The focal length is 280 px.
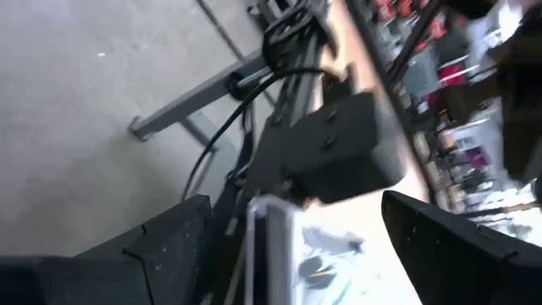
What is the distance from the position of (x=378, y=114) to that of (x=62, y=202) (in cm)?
81.3

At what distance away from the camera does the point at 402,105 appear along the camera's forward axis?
595 mm

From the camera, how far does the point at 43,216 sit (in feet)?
2.116

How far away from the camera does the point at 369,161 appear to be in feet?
0.384

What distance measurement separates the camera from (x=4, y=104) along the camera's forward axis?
64.4 cm

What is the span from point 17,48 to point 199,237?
36.10 inches

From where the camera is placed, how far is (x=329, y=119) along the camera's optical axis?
0.472 feet

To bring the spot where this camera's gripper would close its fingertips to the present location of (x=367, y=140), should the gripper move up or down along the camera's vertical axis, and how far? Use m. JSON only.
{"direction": "up", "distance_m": 0.024}

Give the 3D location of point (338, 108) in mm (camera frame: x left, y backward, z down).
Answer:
(-34, -147, -24)

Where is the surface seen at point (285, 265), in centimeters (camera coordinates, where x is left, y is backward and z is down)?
(-0.5, -11.1, 4.5)

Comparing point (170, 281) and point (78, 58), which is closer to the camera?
point (170, 281)

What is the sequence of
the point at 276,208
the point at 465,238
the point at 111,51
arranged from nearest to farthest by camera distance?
the point at 465,238 → the point at 276,208 → the point at 111,51

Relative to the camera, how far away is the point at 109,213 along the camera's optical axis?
76.5cm

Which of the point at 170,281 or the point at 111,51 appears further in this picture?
the point at 111,51

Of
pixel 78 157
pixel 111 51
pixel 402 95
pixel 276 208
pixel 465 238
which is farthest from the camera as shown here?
pixel 111 51

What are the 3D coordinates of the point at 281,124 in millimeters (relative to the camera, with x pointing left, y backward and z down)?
(-5, -169, -18)

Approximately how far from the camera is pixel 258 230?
0.114 metres

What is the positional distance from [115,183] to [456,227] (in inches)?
35.22

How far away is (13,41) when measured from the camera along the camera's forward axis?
69.1 cm

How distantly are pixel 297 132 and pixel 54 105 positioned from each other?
0.837 meters

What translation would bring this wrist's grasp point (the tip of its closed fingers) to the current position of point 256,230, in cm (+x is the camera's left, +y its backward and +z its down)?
(1.8, -0.5, 1.3)

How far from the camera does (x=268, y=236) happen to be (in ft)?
0.372

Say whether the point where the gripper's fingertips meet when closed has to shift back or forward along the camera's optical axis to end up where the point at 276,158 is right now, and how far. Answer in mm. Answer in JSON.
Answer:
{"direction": "forward", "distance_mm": 38}

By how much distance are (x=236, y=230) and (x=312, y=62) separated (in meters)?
0.171

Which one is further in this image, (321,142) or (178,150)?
(178,150)

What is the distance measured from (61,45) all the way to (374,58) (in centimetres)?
85.2

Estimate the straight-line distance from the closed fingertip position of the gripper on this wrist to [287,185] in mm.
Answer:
24
